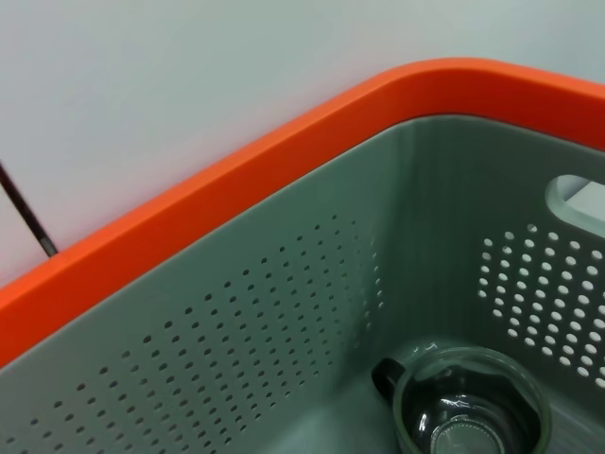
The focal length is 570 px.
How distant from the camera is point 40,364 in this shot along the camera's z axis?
209 millimetres

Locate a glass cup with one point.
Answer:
(469, 408)

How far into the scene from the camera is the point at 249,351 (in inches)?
11.00

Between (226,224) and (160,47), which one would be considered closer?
(160,47)

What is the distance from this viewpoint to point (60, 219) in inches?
8.15

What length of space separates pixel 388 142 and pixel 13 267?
0.531ft

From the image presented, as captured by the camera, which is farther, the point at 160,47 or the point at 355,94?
the point at 355,94

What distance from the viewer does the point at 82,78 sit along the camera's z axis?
7.38 inches

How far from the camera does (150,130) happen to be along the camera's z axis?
21.1cm

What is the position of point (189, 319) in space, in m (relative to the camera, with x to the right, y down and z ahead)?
(-0.045, 0.037, 0.244)

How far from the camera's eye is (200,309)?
24.5 cm

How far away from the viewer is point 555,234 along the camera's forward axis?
0.262 m

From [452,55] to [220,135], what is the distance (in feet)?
0.435

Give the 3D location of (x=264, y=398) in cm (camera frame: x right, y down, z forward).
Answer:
(-1.7, 8.9, 30.7)

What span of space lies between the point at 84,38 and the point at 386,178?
0.481 ft

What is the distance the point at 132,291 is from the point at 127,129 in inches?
2.39

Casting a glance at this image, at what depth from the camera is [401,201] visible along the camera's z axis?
287mm

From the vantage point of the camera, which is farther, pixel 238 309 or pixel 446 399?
pixel 446 399
